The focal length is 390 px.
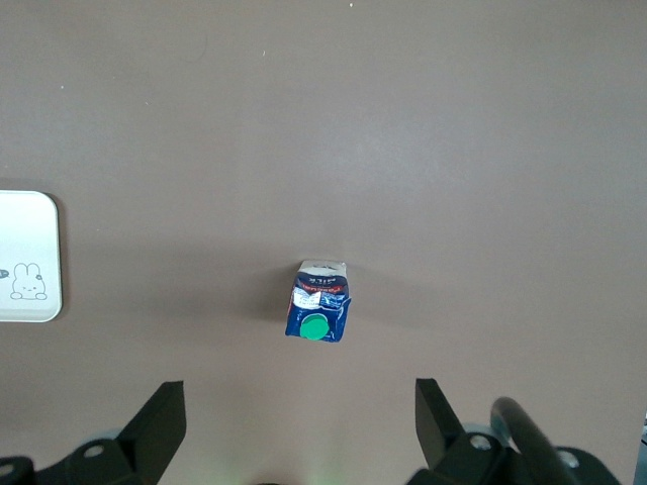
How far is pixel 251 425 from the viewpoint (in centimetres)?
69.7

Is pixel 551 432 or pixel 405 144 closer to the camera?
pixel 405 144

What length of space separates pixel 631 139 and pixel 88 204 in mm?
908

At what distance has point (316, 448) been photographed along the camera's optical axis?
705mm

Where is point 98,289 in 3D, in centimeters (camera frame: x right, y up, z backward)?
(-38.6, -7.7, -65.9)

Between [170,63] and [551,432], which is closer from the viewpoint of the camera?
[170,63]

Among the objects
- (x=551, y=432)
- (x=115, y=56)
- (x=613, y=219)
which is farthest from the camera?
(x=551, y=432)

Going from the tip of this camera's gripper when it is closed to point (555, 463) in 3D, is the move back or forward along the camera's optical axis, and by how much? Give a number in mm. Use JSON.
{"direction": "back", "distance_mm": 70}

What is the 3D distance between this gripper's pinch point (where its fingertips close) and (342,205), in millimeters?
504

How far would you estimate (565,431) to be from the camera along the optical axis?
0.711 m

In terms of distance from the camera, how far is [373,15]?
0.614m

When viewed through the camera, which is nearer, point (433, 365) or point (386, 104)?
point (386, 104)

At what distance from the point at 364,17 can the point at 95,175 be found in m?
0.503

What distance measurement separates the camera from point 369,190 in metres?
0.649

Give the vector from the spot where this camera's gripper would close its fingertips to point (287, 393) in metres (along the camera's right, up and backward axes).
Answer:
(-0.057, -0.205, -0.527)

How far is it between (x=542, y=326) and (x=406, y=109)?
1.461 ft

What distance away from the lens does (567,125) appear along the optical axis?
642 mm

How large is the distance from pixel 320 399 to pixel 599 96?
2.282ft

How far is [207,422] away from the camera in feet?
2.278

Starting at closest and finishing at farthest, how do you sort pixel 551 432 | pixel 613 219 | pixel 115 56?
pixel 115 56, pixel 613 219, pixel 551 432

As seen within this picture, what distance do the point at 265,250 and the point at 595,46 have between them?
2.071 ft

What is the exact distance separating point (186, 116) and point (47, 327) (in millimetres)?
434

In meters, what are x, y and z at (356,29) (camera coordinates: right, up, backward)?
(0.048, 0.340, -0.616)

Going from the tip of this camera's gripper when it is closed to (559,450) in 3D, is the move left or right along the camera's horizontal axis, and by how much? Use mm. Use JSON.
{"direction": "right", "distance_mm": 73}

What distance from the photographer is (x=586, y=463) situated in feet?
0.302

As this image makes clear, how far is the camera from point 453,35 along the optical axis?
62.0 centimetres

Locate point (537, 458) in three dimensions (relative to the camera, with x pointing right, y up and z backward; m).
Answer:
(0.055, -0.056, -0.102)
